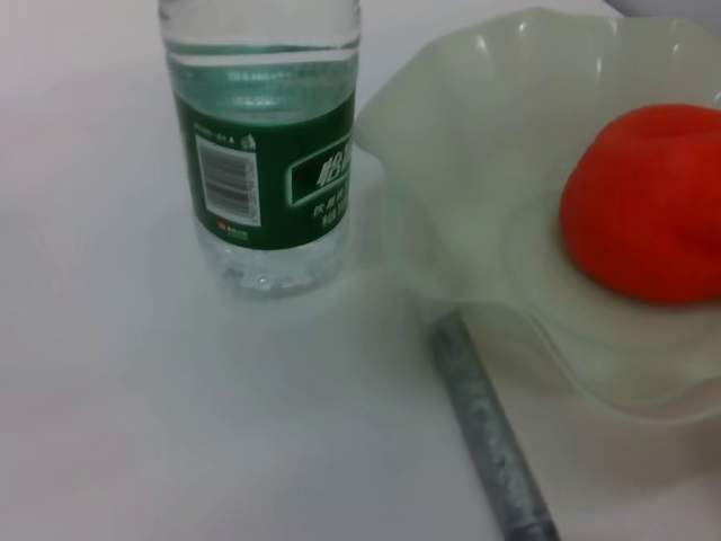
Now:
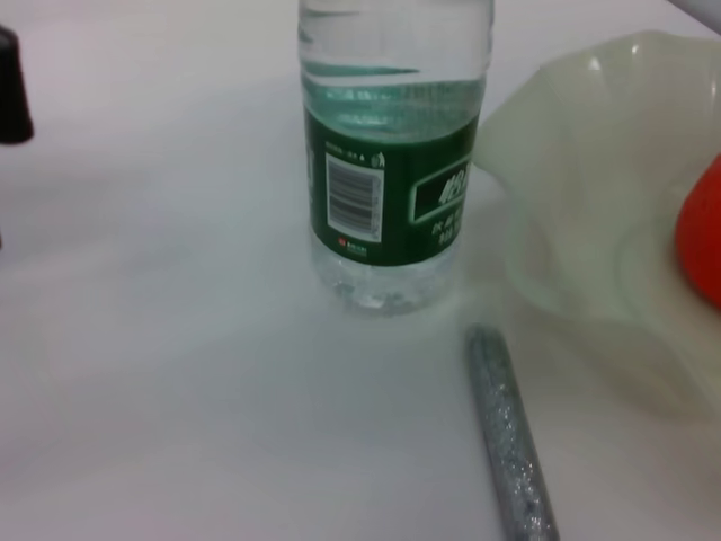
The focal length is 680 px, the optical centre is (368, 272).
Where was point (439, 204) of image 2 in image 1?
[318, 186]
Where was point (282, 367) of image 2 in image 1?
[164, 357]
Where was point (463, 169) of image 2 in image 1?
[341, 151]
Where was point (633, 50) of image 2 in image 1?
[521, 28]
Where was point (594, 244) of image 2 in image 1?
[483, 222]
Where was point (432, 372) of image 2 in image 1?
[319, 355]
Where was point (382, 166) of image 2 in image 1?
[253, 148]
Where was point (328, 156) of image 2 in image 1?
[198, 138]
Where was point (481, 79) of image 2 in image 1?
[352, 59]
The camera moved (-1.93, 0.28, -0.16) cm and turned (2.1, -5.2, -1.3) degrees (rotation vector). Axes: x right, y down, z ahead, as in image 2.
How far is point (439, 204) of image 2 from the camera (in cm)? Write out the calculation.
Match in image 1: (318, 186)
Lens distortion: small
Without the rotation = (318, 186) rotated by (-2.1, 5.2, 1.3) degrees = (382, 211)
Parallax in x = 382 - 439 = -57 px
Pixels from centre = 382 - 368 = 14 px
Depth = (focal length * move right - pixels from centre * move ahead) / parallax = (680 * (-1.93) - 14 * (-0.16)) / (-57) = (-1312.4 - (-2.24)) / (-57) = -1310.16 / (-57) = 23.0 cm
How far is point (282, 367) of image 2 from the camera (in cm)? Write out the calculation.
Match in image 1: (164, 357)
Lens distortion: small
Without the rotation = (164, 357) rotated by (-2.1, 5.2, 1.3) degrees = (227, 376)
Parallax in x = 227 - 282 = -55 px
Pixels from centre = 227 - 368 = -141 px
Depth = (focal length * move right - pixels from centre * move ahead) / parallax = (680 * (-1.93) - (-141) * (-0.16)) / (-55) = (-1312.4 - 22.56) / (-55) = -1334.96 / (-55) = 24.3 cm
